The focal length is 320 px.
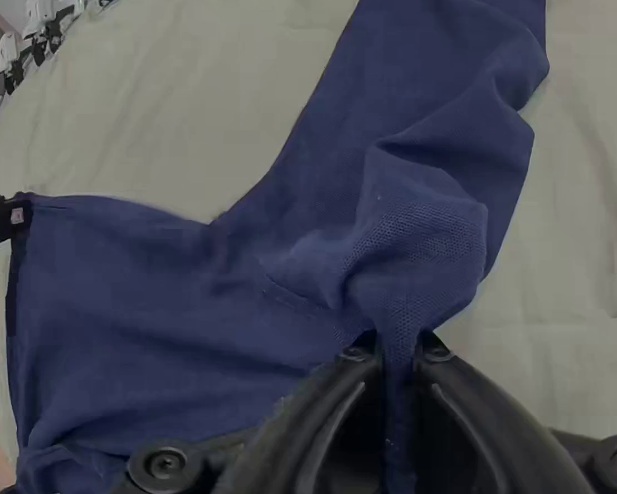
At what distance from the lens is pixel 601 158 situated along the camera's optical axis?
116mm

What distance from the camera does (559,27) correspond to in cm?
13.6

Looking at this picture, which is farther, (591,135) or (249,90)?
(249,90)

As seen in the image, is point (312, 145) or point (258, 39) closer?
point (312, 145)

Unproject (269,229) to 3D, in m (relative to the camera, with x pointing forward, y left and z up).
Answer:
(0.175, 0.022, 0.009)

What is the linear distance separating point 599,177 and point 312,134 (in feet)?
0.544

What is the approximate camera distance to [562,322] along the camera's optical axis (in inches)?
4.45

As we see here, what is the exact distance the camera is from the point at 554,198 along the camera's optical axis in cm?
12.4

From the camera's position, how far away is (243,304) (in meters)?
0.171

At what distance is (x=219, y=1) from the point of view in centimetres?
27.6

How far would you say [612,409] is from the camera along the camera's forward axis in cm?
9.2

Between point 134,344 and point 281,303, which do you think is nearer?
point 281,303

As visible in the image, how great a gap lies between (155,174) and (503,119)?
0.238 meters

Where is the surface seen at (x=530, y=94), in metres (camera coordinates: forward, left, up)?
(0.136, -0.125, 0.088)

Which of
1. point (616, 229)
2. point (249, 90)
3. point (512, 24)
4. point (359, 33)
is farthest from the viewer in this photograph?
point (249, 90)

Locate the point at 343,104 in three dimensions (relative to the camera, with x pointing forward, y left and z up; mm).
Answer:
(171, -18, 82)

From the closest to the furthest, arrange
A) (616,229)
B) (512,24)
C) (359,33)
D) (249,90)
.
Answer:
(616,229), (512,24), (359,33), (249,90)

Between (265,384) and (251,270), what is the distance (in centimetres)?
6.0

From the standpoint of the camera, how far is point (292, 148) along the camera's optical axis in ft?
0.591

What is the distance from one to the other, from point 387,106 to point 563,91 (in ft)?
0.372

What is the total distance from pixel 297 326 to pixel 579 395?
0.143 m

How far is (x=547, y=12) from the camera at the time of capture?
0.467 ft

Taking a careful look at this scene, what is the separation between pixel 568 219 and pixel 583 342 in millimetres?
63
